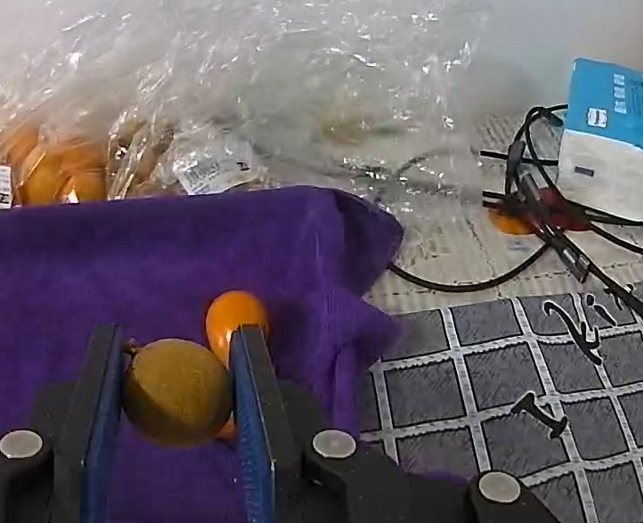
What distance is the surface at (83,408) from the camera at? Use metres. Approximately 0.080 metres
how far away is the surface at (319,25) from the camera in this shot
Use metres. Approximately 0.336 metres
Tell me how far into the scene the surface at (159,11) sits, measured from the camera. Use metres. Approximately 0.360 metres
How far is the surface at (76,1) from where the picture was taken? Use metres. Approximately 0.340 metres
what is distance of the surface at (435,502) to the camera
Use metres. Approximately 0.077 metres
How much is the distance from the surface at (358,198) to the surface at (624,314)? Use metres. Approximately 0.183 metres
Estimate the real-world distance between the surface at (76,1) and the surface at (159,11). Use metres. Approximately 0.064 metres
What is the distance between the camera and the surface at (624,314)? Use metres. Approximately 0.295 metres
